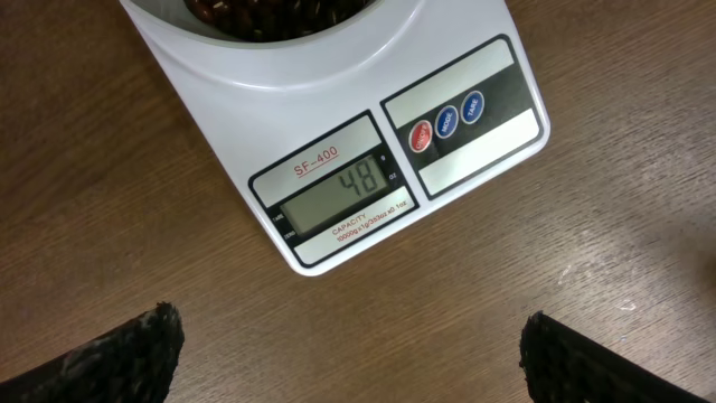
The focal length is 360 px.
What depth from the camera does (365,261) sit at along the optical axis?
20.7 centimetres

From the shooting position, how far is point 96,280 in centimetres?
20.0

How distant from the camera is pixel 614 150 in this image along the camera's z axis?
20.4 cm

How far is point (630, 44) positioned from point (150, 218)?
0.913 ft

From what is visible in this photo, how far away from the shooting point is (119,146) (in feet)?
0.624

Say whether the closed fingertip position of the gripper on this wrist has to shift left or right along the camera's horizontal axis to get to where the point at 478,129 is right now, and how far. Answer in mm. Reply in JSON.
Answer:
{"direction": "right", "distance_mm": 60}

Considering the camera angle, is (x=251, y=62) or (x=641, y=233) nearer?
(x=251, y=62)

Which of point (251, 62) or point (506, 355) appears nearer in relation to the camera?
point (251, 62)

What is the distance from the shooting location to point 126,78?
18.6 centimetres

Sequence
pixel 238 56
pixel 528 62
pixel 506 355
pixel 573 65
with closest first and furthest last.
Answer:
pixel 238 56, pixel 528 62, pixel 573 65, pixel 506 355

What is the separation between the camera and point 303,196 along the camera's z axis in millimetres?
179

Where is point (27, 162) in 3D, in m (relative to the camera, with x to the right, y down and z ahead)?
(-0.174, -0.021, 0.189)

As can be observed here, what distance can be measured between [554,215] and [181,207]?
209mm

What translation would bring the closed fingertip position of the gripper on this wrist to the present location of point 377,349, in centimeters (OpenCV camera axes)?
(1.2, 5.4, 12.0)

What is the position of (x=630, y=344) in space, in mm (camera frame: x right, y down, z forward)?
(169, 88, 223)

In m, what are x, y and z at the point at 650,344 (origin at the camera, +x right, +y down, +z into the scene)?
(0.182, 0.088, 0.224)

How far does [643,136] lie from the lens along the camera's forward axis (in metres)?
0.204

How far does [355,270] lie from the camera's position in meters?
0.207

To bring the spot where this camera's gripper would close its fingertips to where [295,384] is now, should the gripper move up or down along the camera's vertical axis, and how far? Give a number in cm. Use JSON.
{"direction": "down", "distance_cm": 7.5}

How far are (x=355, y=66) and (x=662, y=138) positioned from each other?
7.15 inches

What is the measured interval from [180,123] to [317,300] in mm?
121

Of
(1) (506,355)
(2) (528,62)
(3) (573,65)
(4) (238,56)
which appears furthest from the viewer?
(1) (506,355)

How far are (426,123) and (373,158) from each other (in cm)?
3.1

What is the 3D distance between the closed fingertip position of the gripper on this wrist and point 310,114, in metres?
0.107

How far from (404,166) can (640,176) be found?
0.142 metres

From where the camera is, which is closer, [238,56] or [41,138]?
[238,56]

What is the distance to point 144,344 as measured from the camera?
84 mm
